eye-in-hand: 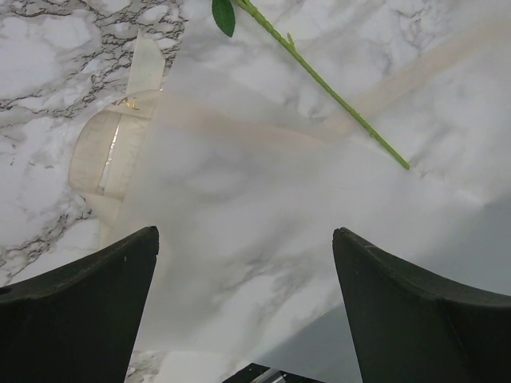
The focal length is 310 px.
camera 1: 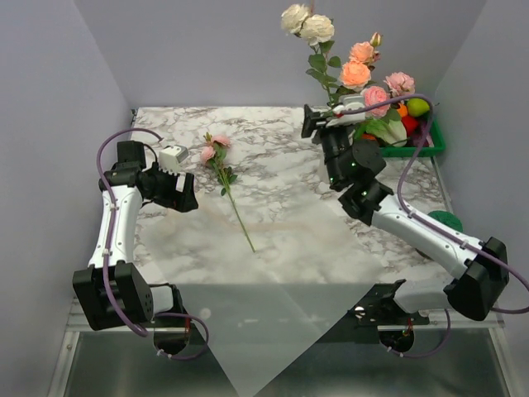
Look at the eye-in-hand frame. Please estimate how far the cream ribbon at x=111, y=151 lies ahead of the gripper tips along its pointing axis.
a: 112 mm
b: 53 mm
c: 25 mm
a
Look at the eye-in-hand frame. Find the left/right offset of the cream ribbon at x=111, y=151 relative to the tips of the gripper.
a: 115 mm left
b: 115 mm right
a
